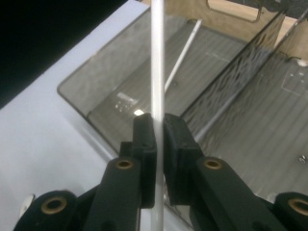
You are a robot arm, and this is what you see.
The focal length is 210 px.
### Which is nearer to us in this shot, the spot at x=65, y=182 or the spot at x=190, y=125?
the spot at x=190, y=125

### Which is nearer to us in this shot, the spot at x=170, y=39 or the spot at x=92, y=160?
the spot at x=92, y=160

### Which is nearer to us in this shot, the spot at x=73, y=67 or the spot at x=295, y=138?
the spot at x=295, y=138

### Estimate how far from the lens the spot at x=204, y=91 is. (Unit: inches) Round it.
8 inches

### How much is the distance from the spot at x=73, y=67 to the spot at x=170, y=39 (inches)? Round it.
7 inches

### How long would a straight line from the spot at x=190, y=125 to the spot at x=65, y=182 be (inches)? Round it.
7 inches

